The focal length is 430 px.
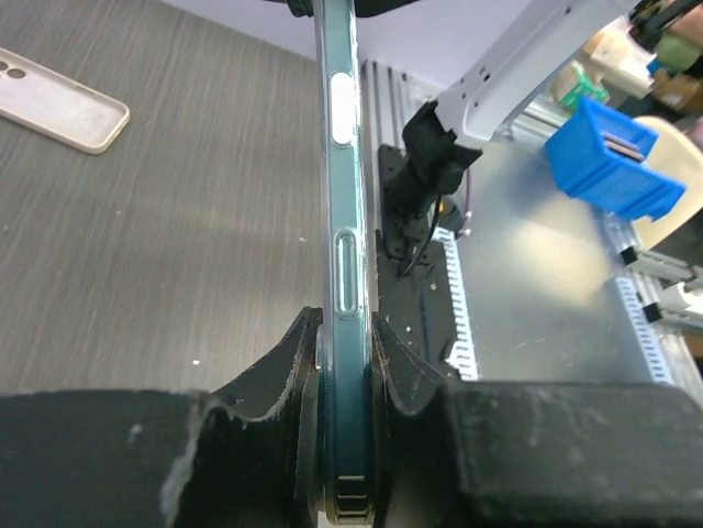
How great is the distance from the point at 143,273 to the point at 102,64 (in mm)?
287

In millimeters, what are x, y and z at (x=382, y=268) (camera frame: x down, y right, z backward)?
(3, 37, -532)

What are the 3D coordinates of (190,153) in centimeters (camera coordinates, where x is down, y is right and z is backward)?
(-13.1, -18.9, -50.0)

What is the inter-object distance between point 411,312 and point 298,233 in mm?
164

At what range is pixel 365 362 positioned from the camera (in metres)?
0.094

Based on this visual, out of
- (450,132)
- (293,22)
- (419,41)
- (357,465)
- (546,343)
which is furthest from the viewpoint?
(419,41)

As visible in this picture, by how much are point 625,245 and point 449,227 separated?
0.421 metres

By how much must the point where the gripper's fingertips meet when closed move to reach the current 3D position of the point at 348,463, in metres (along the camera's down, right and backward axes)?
(0.022, 0.003, 0.061)

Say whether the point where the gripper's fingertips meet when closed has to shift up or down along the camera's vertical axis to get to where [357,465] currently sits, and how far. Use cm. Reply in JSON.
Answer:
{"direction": "down", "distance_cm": 2.3}

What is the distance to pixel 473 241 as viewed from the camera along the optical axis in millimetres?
631

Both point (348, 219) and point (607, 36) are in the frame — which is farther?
point (607, 36)

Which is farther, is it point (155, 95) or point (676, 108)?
point (676, 108)

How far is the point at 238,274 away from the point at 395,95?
0.459m

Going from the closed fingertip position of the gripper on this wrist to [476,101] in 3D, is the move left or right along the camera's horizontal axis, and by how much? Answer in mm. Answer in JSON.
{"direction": "right", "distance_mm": 131}

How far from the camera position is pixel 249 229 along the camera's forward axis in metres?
0.484

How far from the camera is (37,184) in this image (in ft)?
1.341

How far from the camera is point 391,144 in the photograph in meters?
0.663

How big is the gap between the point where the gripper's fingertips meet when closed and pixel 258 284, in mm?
319

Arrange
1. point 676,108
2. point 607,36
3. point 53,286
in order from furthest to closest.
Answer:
point 676,108 > point 607,36 > point 53,286

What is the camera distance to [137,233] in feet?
1.398

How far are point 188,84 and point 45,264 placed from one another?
11.77 inches

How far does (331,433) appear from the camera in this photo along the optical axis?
90 millimetres

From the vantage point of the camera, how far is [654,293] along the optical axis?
768mm

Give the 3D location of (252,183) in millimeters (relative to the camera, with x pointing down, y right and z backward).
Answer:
(-100, -120, -517)

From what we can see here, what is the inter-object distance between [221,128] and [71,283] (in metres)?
0.261

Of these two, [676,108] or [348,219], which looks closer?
[348,219]

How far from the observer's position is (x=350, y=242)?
0.101 meters
